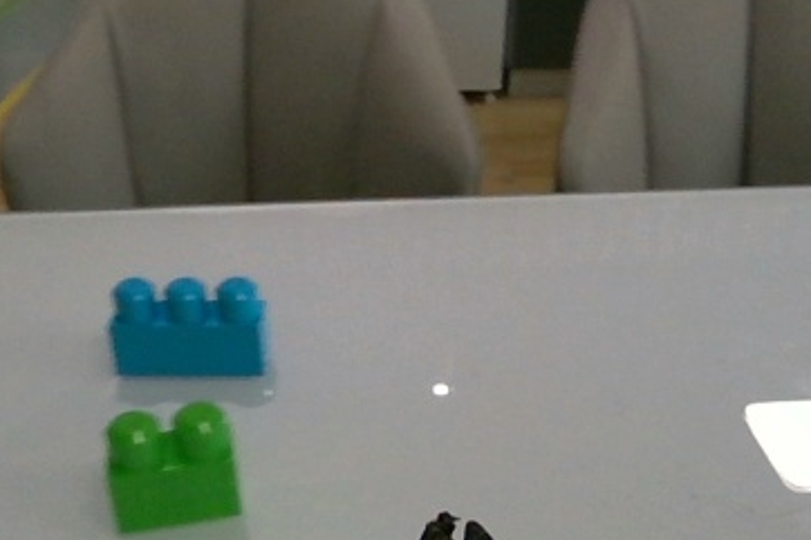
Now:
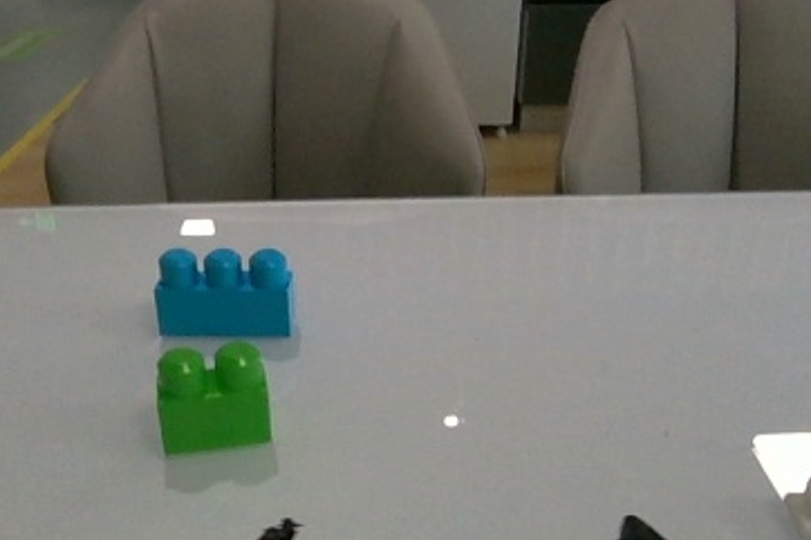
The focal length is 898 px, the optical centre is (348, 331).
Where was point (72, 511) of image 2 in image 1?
out of view
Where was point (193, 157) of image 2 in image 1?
[162, 150]
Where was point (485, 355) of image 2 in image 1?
[483, 394]
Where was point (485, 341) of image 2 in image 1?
[483, 376]
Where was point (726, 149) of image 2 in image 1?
[739, 135]
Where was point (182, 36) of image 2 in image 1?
[146, 17]
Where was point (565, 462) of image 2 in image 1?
[579, 534]
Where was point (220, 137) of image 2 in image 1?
[191, 127]
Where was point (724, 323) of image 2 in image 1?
[750, 350]
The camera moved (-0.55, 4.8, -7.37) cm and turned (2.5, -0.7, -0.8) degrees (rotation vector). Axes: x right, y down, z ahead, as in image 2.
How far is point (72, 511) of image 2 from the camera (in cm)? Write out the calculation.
In image 1: out of view, so can't triangulate
Estimated depth ~ 48.7 cm
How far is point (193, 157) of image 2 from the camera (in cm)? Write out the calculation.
In image 1: (162, 150)
Lens distortion: small
Corrected for the turn = (162, 150) rotated by (-2.5, 0.7, 0.8) degrees = (177, 188)
Shift in y = 188 - 157 = 31 px
Pixels from centre = 188 - 331 = -143 px
Depth = (focal length * move down - pixels from centre * move ahead) / shift = (898 * 4.8 - (-143) * (-7.37)) / 31 = (4310.4 - 1053.91) / 31 = 3256.49 / 31 = 105.0 cm
